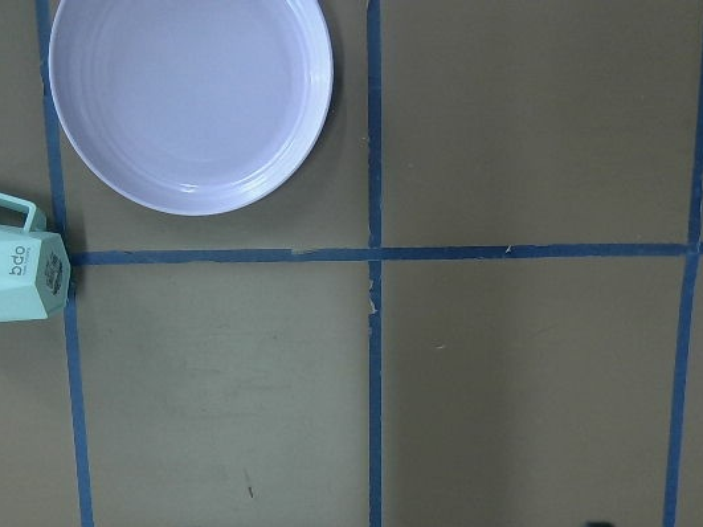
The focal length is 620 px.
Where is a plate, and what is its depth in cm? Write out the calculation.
Position in the image: (193, 102)
Edges: (56, 107), (327, 107)
Size in the image = 327 - 56 = 271 px
Real size ≈ 19.2 cm
Distance from the camera = focal length × real size / size in the image = 620 × 19.2 / 271 = 43.9 cm
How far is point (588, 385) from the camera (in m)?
0.503
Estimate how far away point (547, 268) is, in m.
0.482
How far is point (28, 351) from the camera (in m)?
0.503
